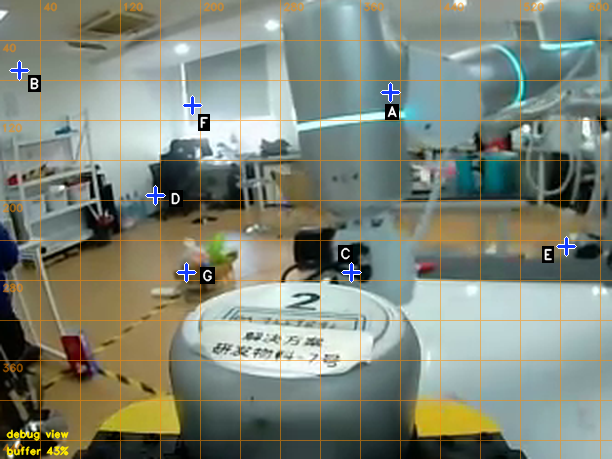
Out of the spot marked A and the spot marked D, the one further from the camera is the spot marked D.
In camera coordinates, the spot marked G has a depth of 2.70 metres.
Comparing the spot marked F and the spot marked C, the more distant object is the spot marked F.
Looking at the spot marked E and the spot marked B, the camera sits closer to the spot marked E.
